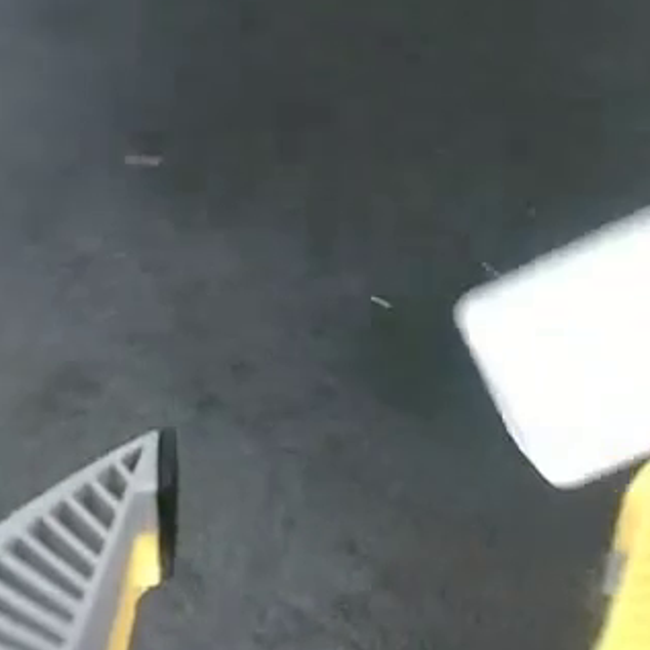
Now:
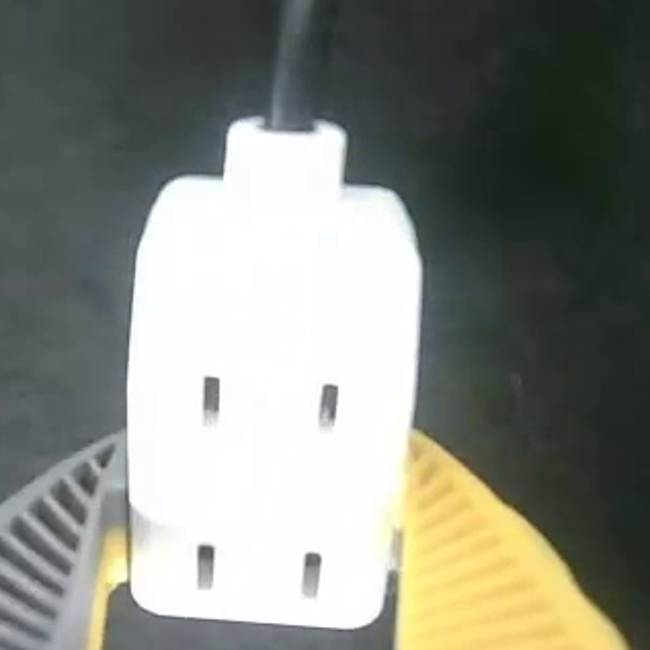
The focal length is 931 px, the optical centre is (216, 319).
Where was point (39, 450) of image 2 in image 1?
out of view
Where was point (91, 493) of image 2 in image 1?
on the gripper
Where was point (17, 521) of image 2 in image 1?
on the gripper
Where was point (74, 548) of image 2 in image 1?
on the gripper
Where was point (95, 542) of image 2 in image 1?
on the gripper
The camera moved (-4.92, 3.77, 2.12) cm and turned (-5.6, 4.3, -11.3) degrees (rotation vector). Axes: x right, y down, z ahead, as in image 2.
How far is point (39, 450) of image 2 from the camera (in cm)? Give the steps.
Same point in image 1: out of view, so can't triangulate
Estimated depth ≈ 16.8 cm
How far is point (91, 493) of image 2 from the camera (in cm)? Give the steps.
Same point in image 1: it moves with the camera, so can't triangulate
Estimated depth ≈ 11.4 cm
